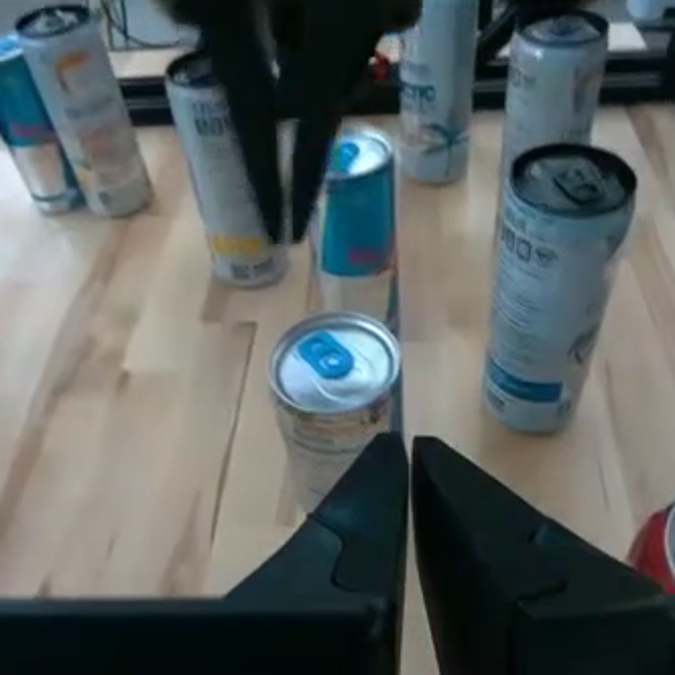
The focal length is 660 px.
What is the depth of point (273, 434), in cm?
39.7
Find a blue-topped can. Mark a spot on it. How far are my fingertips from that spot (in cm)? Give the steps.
Where the fingertips would meet: pixel (408, 463), depth ≈ 11.0 cm
Blue-topped can: pixel (338, 385), depth ≈ 24.7 cm
Forward = object depth − fingertip depth = 24.7 − 11.0 = 13.7 cm
Right of the fingertips ≈ -1.3 cm
Down from the fingertips ≈ -0.5 cm
Total distance = √(forward² + right² + down²) = √(13.7² + (-1.3)² + (-0.5)²) = 13.8 cm
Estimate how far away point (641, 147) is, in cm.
57.3
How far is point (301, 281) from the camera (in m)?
0.49
